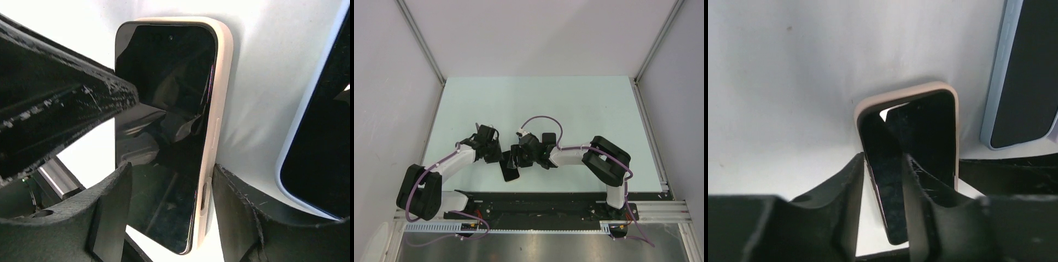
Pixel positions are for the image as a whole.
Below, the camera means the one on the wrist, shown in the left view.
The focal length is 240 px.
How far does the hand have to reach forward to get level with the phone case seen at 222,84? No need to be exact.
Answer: Roughly 0.02 m
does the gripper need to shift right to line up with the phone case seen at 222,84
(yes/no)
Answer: Yes
